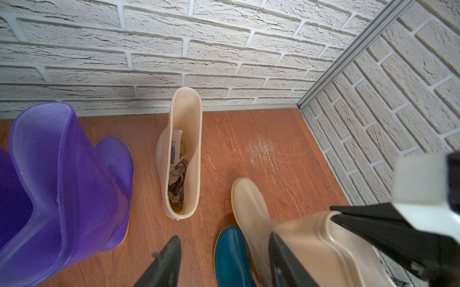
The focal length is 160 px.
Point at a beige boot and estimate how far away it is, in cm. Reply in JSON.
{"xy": [186, 114], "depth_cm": 25.5}
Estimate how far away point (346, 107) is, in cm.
62.8
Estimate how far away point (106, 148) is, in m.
0.38
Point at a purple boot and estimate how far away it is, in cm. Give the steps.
Location: (66, 182)
Opposite edges: (67, 104), (67, 266)
Span in pixels = 266 - 104 = 162 px
Physical span ≈ 15.2 cm
Distance = focal length × physical span / span in pixels = 160 × 15.2 / 162 = 15.0 cm
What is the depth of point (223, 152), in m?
0.53
